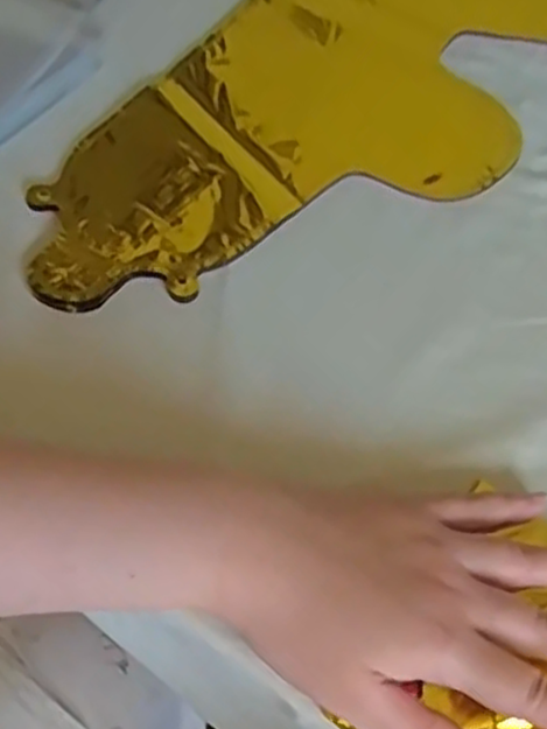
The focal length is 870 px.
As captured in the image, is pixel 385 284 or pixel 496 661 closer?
pixel 496 661

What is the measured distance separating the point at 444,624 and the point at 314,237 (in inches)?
8.81

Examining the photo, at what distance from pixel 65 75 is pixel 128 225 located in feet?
0.376

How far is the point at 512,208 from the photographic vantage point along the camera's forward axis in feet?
1.572

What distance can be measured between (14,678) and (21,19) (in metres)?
0.379

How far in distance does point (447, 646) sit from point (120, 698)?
252 mm

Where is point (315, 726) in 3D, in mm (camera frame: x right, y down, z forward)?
(17, 144, 334)

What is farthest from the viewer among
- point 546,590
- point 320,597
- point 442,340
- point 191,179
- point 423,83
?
point 423,83

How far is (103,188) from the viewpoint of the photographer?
18.45 inches

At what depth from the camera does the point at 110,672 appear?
1.634 ft

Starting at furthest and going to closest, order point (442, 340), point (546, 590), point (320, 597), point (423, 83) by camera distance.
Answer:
point (423, 83) > point (442, 340) > point (546, 590) > point (320, 597)

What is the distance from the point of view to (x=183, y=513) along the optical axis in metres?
0.326

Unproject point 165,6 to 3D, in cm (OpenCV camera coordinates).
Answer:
(-6.7, -21.9, 55.9)

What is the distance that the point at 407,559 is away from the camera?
32.8cm

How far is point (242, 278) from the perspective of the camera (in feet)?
1.465

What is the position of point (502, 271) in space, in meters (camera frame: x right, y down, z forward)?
(0.118, -0.048, 0.456)

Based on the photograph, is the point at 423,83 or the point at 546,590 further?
the point at 423,83

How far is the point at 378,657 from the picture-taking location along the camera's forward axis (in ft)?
1.022

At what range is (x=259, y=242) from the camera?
1.501ft

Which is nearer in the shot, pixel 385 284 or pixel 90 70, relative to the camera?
pixel 385 284

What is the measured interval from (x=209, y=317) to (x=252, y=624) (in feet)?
0.562

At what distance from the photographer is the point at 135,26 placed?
0.543 metres

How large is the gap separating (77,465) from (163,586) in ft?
0.196
